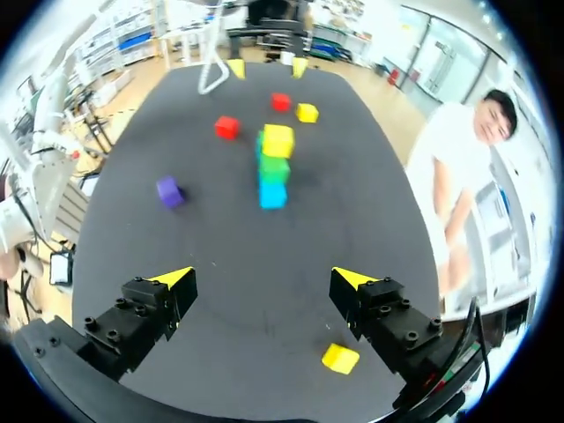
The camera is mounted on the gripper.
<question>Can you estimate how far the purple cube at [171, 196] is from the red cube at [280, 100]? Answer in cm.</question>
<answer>30.0 cm.</answer>
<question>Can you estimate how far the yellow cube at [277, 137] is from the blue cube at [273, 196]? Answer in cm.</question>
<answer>7.8 cm.</answer>
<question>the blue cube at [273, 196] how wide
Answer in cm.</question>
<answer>3.6 cm.</answer>
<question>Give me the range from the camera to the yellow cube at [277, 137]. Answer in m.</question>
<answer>0.215 m.</answer>
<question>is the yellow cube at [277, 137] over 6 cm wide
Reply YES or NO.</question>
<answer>NO.</answer>
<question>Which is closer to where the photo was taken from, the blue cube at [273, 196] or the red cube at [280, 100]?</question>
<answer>The blue cube.</answer>
